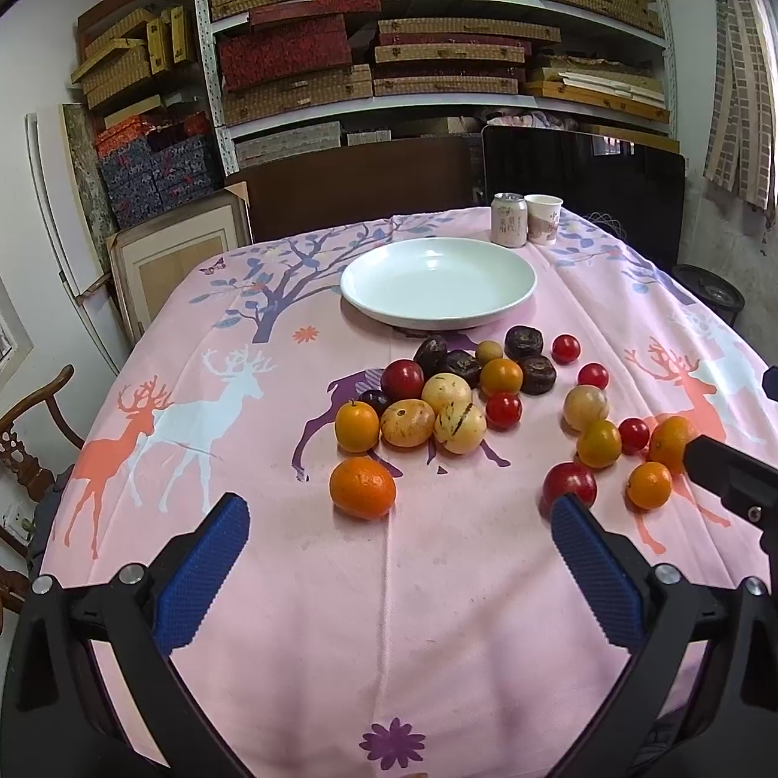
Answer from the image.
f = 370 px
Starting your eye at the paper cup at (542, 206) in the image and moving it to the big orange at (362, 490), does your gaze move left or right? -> Left.
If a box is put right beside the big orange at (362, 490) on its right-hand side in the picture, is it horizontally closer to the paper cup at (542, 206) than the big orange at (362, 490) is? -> Yes.
